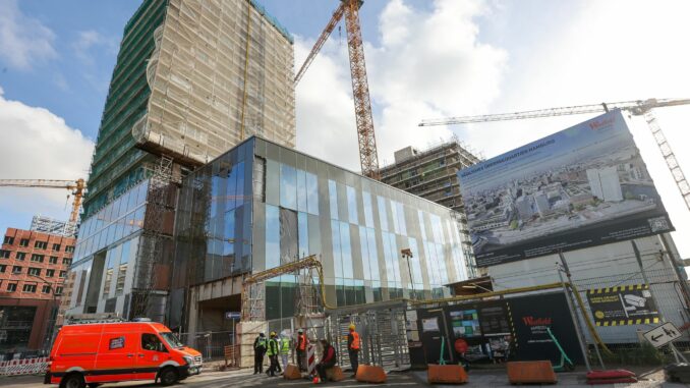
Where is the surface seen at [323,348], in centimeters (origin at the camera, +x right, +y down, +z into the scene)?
(-83, 587, 1362)

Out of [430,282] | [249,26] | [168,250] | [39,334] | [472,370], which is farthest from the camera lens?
[39,334]

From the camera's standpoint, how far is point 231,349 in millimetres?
20406

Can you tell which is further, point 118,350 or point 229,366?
point 229,366

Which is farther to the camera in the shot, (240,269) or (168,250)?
(168,250)

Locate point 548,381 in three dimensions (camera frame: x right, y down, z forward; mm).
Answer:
(5155, 4755, 9117)

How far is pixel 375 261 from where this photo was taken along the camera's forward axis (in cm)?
3291

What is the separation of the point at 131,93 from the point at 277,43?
23187 mm

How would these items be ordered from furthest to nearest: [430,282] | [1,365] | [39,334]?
[39,334] → [430,282] → [1,365]

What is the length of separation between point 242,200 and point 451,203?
1985 inches

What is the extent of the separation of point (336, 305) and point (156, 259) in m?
16.3

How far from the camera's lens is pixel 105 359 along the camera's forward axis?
1304 cm

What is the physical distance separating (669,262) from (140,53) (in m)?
53.0

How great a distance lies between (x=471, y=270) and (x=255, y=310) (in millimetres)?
33537

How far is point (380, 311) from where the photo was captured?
46.7ft

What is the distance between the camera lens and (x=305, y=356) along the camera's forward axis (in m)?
14.3

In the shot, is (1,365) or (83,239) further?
(83,239)

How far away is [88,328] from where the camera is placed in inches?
532

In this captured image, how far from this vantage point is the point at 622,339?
48.4 feet

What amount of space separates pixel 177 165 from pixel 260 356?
2727 centimetres

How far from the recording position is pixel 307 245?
27328 mm

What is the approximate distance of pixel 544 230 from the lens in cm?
1995

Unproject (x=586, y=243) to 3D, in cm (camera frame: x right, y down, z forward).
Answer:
(1235, 255, 1834)
